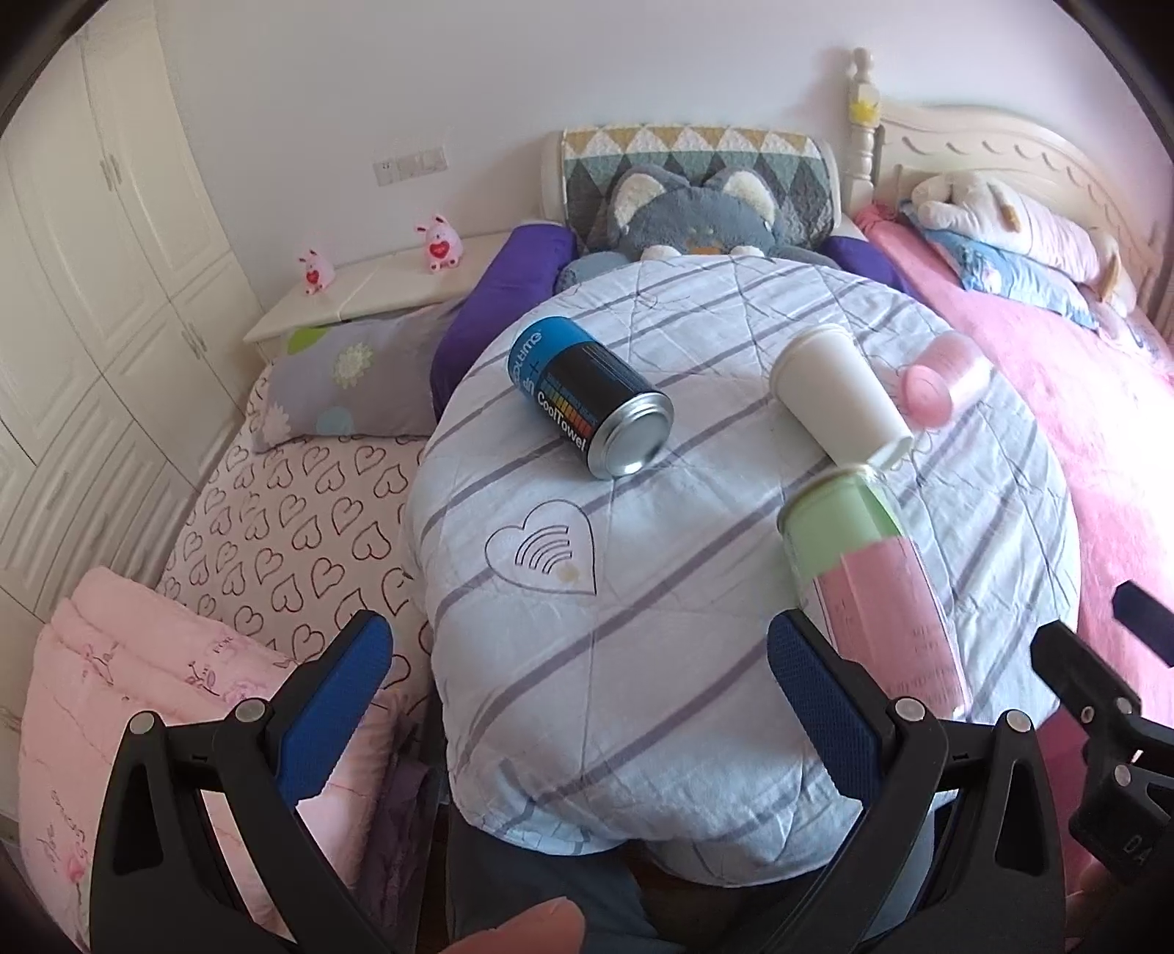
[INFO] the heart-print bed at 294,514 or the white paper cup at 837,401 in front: The white paper cup
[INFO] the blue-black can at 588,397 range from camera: 256 mm
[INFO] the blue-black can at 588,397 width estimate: 58 mm
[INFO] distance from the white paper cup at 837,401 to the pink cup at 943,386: 105 mm
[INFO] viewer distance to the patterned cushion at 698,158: 837 mm
